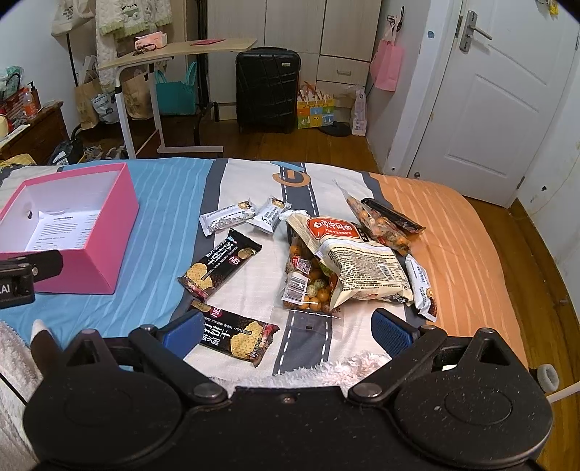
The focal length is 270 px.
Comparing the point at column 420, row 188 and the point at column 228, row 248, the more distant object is the point at column 420, row 188.
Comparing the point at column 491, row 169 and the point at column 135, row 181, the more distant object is the point at column 491, row 169.
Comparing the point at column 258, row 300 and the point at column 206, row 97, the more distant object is the point at column 206, row 97.
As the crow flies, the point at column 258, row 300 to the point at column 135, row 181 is 40.5 cm.
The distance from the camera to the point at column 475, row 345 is 6.8 cm.
